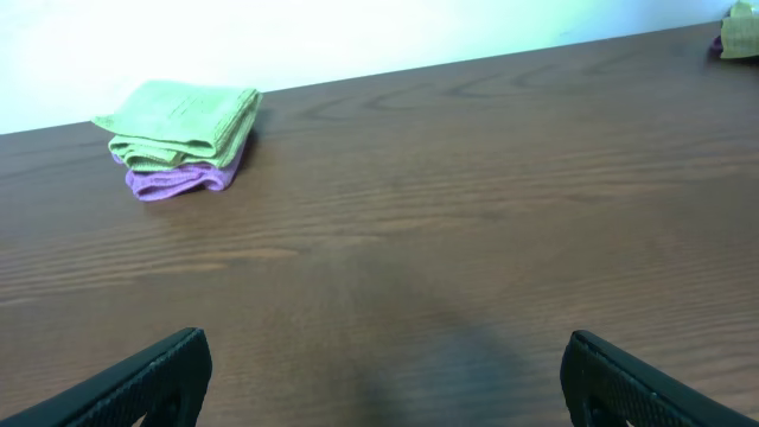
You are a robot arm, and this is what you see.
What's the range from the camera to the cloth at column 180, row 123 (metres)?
0.392 m

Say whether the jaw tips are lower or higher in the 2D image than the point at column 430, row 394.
higher

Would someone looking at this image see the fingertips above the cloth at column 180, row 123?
no

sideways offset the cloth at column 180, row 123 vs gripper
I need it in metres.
left: 0.207 m

